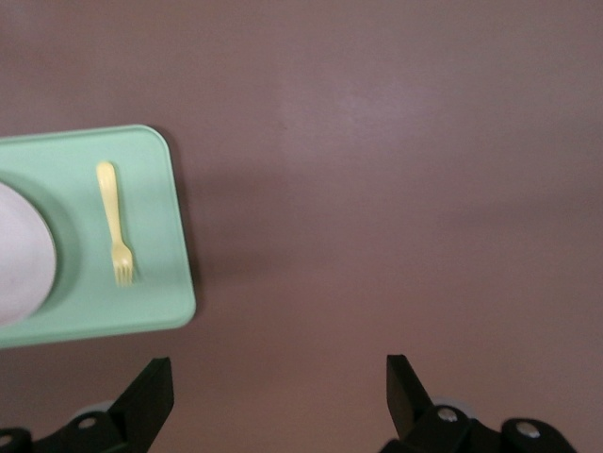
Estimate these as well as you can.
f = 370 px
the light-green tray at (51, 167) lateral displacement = 29.8 centimeters to the left
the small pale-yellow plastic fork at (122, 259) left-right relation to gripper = left
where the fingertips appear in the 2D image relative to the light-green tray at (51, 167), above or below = below
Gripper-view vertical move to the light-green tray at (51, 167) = up
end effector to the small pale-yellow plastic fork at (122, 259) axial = 31.1 centimeters
